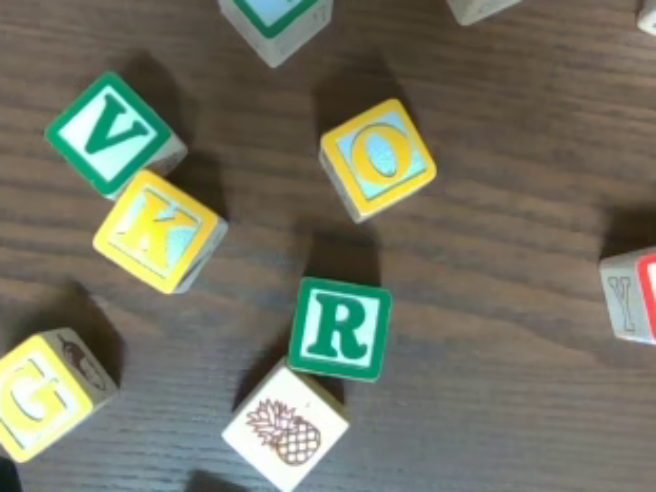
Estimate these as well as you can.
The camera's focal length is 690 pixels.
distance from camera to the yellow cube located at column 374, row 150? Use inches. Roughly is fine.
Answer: 9 inches.
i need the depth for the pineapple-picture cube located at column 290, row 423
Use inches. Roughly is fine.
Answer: Maybe 9 inches.
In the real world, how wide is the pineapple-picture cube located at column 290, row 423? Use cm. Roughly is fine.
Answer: 3 centimetres or so.
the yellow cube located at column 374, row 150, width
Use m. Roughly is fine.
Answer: It's about 0.03 metres across.
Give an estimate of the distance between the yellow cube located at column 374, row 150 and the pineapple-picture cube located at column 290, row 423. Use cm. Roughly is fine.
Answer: I'd say 9 centimetres.
